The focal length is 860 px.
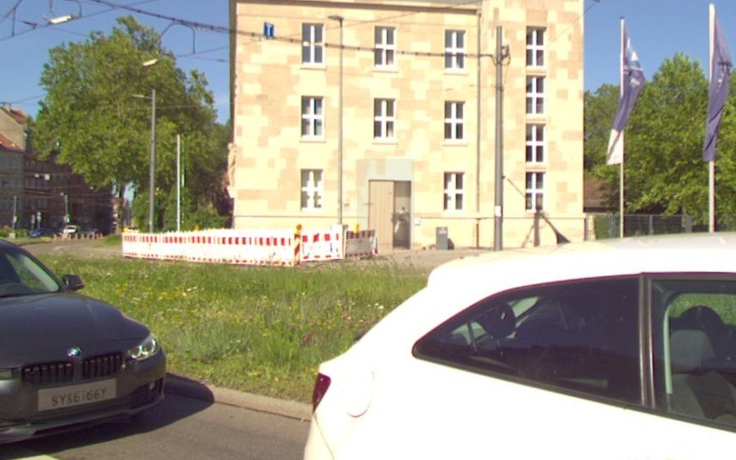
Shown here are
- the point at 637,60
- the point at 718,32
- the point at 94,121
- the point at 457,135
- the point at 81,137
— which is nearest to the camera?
the point at 718,32

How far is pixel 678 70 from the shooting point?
2715 inches

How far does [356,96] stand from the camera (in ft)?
139

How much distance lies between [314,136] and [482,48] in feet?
30.9

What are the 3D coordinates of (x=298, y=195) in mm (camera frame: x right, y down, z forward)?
(-3380, -1642, 42007)

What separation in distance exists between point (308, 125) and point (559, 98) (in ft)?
41.1

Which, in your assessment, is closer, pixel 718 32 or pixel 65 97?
pixel 718 32

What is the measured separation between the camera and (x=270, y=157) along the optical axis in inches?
1646

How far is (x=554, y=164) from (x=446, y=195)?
18.2 ft

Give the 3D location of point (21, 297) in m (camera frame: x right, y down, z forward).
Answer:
(-2.61, 0.49, 6.53)

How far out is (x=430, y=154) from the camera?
43.1 meters

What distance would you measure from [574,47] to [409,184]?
1061 cm

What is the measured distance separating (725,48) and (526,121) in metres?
19.8

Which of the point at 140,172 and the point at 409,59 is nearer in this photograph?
the point at 409,59

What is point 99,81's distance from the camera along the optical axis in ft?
216

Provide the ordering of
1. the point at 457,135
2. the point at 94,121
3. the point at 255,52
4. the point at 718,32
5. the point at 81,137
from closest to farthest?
the point at 718,32 < the point at 255,52 < the point at 457,135 < the point at 81,137 < the point at 94,121

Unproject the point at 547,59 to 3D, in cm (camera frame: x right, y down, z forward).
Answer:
(890, -820, 4251)

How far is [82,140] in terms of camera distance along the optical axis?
60.6 meters

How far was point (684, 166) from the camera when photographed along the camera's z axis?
6839cm

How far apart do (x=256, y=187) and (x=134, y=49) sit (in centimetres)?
3317

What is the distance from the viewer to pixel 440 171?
43.1 meters

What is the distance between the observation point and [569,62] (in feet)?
140

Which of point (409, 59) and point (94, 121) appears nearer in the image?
point (409, 59)
